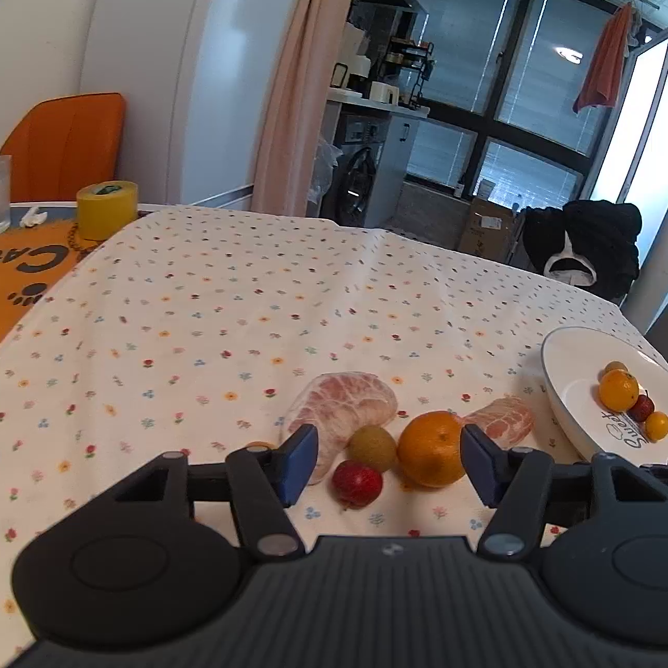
How far are the red lychee at (357, 483) and the brown kiwi at (373, 449) from each other? Report lengths in cm. Answer in JSON. -> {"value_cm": 2.5}
How wide does the red lychee measure? Report lengths in cm. Answer in JSON. -> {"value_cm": 2.5}
Guess how far the orange is from the lens. Report lengths in cm. Answer in JSON. -> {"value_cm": 18.9}
